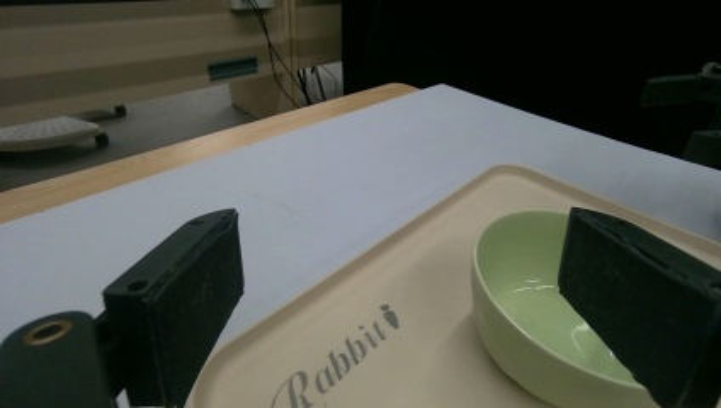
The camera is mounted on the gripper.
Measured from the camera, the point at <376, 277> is 27.1 centimeters away.
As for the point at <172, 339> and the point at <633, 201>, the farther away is the point at <633, 201>.
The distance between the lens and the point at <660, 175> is 42.5 centimeters.
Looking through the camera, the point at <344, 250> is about 29.7 centimeters away.
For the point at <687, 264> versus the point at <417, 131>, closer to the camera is the point at <687, 264>.
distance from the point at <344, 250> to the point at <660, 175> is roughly 39.0 centimeters
